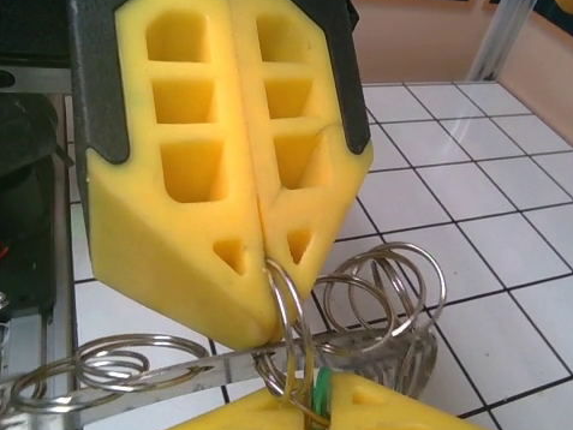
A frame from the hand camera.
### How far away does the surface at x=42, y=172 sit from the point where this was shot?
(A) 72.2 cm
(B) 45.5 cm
(B)

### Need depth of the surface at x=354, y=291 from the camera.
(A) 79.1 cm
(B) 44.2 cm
(B)

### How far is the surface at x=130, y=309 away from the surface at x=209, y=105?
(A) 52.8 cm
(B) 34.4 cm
(B)

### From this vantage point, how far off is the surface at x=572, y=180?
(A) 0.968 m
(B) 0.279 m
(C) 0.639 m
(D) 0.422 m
(C)

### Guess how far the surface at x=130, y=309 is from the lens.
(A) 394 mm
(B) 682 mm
(A)

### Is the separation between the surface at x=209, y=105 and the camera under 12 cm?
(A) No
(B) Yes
(B)

